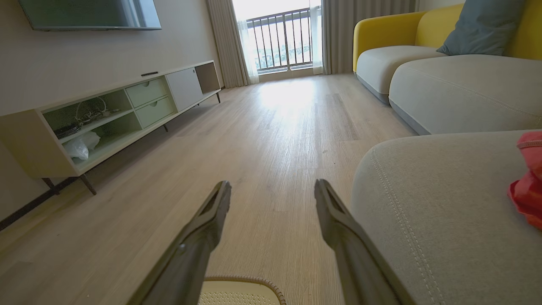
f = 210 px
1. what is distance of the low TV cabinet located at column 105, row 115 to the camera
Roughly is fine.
Approximately 132 cm.
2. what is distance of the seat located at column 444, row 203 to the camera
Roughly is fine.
Approximately 27 cm.
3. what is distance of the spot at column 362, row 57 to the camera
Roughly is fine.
Approximately 214 cm.
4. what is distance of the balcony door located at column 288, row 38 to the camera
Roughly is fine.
Approximately 328 cm.
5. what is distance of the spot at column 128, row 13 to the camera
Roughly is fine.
Approximately 164 cm.
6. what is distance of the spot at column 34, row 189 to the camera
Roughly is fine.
Approximately 115 cm.
